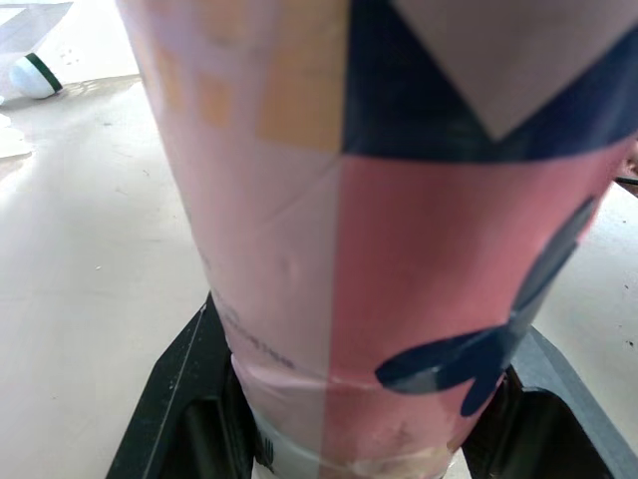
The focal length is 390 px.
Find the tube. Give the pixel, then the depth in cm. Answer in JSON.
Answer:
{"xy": [400, 249], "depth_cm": 5.0}

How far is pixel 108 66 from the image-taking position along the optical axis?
26.7 centimetres

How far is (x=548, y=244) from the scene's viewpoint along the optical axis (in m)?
0.057

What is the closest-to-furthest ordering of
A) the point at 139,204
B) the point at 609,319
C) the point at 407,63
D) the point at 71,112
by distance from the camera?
the point at 407,63, the point at 609,319, the point at 139,204, the point at 71,112

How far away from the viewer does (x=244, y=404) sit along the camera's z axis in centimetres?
6.5

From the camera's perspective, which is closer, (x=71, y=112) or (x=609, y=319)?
(x=609, y=319)

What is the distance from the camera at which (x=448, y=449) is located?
6.4cm

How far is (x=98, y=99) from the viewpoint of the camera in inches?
9.47

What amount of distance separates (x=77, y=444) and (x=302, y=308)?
8.0 cm

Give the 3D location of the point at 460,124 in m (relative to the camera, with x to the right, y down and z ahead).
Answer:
(0.016, -0.013, 0.044)

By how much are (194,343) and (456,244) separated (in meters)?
0.046

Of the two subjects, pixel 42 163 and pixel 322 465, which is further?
pixel 42 163

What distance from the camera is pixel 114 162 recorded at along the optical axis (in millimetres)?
191

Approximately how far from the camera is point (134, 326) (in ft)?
0.400

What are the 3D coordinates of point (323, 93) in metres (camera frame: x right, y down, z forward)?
(0.001, -0.016, 0.043)

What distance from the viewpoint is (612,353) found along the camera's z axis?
0.367 feet

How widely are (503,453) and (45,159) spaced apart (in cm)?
22.4

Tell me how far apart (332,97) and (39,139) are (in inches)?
8.87
